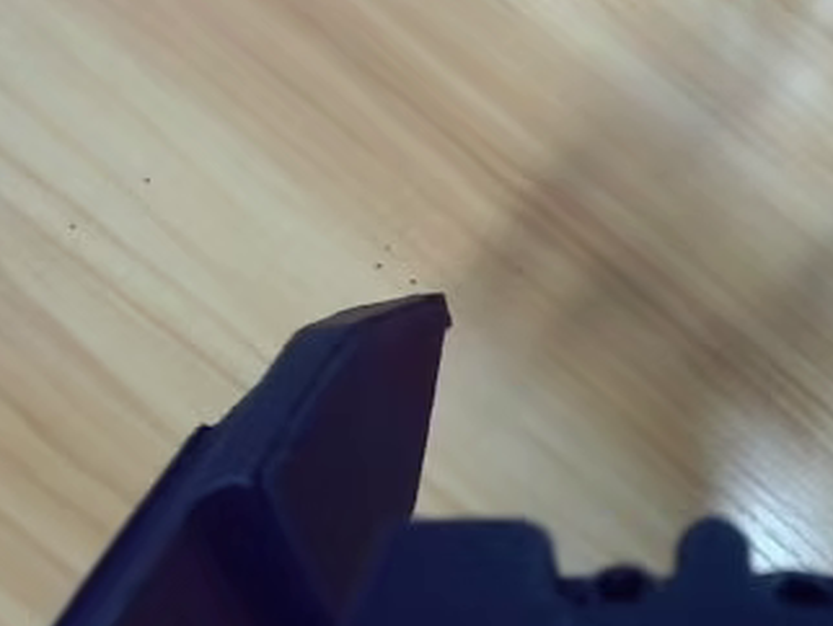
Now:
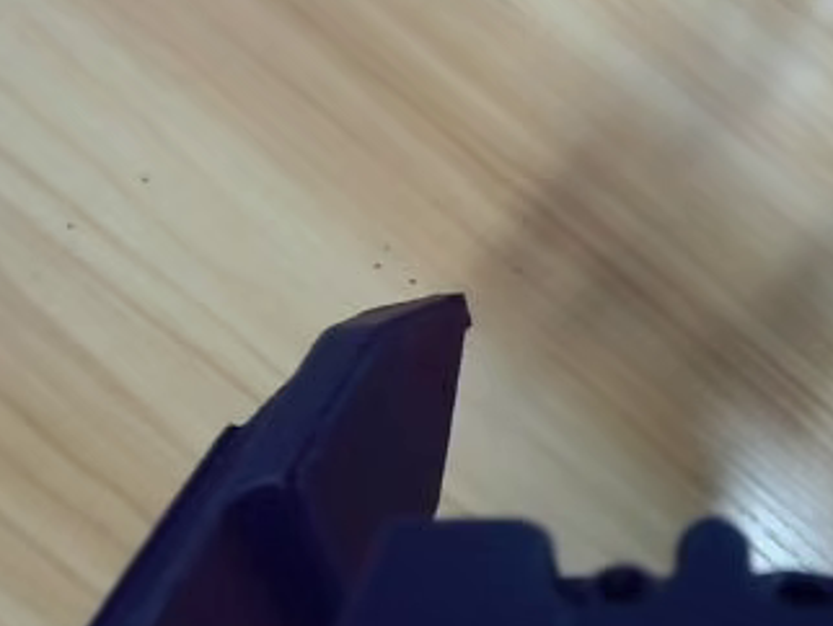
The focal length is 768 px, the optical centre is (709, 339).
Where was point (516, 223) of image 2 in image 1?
[515, 223]
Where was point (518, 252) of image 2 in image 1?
[517, 252]
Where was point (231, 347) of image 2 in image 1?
[233, 349]
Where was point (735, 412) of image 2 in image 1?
[735, 412]
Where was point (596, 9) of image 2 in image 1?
[595, 11]
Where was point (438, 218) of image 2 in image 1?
[438, 219]
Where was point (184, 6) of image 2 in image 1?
[186, 8]
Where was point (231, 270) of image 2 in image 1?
[232, 271]
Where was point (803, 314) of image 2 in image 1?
[802, 314]
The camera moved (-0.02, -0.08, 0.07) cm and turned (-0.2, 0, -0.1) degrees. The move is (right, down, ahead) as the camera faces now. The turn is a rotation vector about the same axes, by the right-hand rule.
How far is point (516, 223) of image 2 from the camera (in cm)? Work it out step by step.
Match in image 1: (515, 223)
Lens distortion: small
Without the rotation = (515, 223) rotated by (0.2, 0, 0.1) degrees = (515, 220)
Parallax in y = 220 - 223 = -3 px, too small to triangulate
Estimated depth ≈ 21.1 cm
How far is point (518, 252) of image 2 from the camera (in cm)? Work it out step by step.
Match in image 1: (517, 252)
Lens distortion: small
Without the rotation = (517, 252) rotated by (0.2, 0, 0.1) degrees = (517, 249)
Parallax in y = 249 - 252 = -3 px, too small to triangulate
Estimated depth ≈ 21.0 cm
